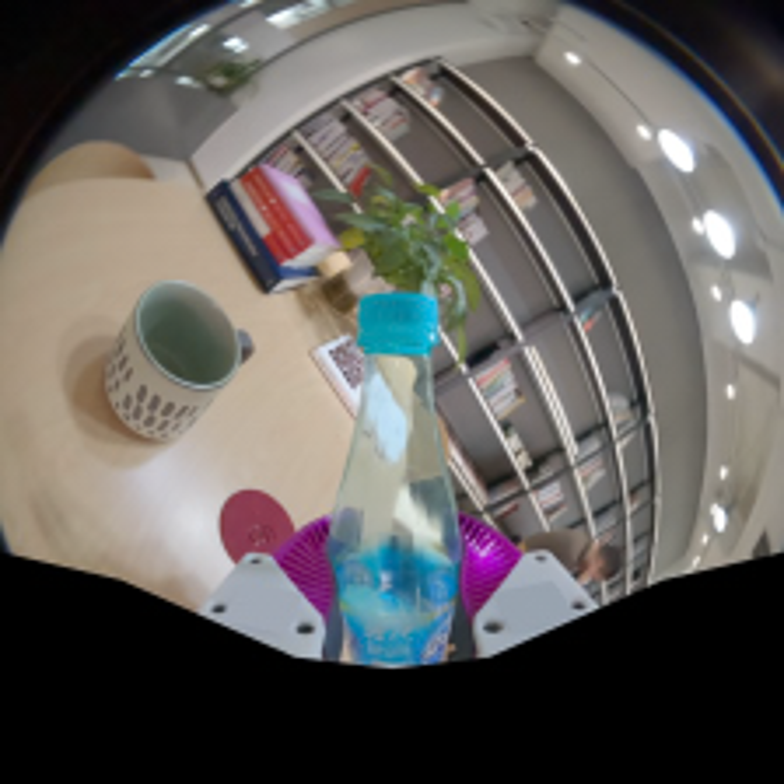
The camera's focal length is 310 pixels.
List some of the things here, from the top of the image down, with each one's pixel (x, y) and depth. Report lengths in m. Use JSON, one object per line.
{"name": "red book", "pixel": [253, 180], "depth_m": 0.390}
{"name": "red book", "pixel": [358, 183], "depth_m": 1.686}
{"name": "red book", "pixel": [295, 232], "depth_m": 0.424}
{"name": "green potted plant", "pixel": [411, 246], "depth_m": 0.530}
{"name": "dark blue book", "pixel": [274, 278], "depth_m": 0.437}
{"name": "metal bookshelf", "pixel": [533, 278], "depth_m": 1.877}
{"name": "white patterned mug", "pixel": [176, 348], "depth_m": 0.224}
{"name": "dark red coaster", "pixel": [250, 523], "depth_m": 0.238}

